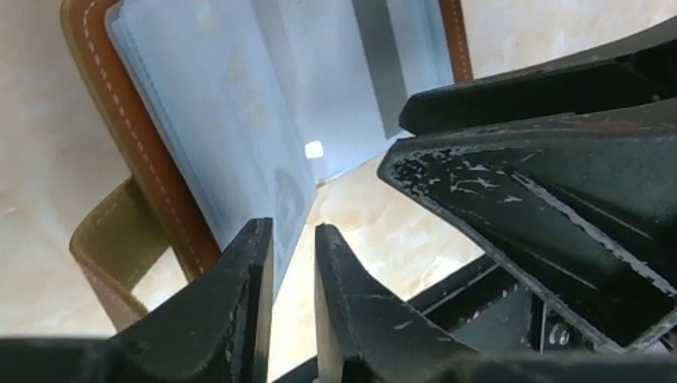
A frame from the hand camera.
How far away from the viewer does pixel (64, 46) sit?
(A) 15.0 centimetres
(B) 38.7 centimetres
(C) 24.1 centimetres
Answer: A
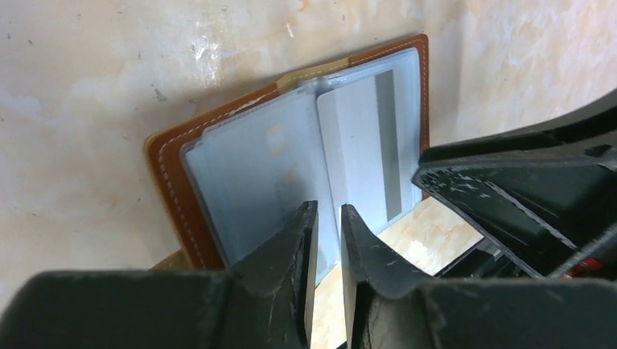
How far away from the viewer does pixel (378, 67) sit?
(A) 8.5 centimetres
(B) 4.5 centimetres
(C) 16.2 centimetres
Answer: C
